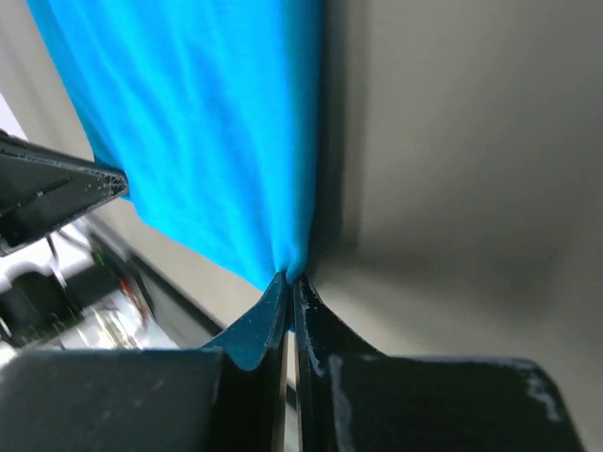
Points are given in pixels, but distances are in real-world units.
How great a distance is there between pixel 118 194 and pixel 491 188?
237 millimetres

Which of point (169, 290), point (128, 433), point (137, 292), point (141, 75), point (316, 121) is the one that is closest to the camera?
point (128, 433)

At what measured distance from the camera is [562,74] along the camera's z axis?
0.066 meters

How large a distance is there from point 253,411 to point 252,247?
0.125 metres

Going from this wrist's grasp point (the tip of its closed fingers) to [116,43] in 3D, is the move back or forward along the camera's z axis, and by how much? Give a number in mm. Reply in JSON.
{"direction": "forward", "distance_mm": 27}

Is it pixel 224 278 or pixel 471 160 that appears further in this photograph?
pixel 224 278

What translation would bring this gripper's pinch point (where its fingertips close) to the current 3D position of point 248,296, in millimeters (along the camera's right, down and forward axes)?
(-29, 21, 80)

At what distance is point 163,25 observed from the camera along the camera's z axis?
14.2 cm

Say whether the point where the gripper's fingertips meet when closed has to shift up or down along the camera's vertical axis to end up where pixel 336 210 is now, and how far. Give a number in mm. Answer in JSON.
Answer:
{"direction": "up", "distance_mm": 27}

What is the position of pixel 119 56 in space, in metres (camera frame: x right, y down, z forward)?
(-0.090, -0.086, 0.181)

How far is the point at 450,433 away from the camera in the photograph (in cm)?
3.0

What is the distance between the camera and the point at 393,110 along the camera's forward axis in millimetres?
95

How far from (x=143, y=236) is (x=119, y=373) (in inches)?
13.63

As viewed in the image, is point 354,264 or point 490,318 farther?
point 354,264

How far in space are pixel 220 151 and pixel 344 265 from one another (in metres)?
0.069

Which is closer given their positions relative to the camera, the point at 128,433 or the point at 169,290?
the point at 128,433

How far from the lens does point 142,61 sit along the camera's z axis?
16.8 cm

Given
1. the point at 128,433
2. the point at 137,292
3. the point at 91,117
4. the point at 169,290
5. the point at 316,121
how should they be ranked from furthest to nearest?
the point at 137,292 → the point at 169,290 → the point at 91,117 → the point at 316,121 → the point at 128,433

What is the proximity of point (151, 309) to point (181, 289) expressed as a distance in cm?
17.4

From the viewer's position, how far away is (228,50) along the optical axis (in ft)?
0.392

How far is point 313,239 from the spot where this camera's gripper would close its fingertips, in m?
0.018

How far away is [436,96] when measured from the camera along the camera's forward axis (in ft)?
0.278

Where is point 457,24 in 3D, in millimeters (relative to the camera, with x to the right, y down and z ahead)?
(32, -42, 75)

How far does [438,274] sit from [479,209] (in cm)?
2.7

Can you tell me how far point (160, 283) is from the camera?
0.393 meters

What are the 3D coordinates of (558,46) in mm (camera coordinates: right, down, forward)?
(46, -33, 65)

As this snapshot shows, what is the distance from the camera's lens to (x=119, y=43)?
174mm
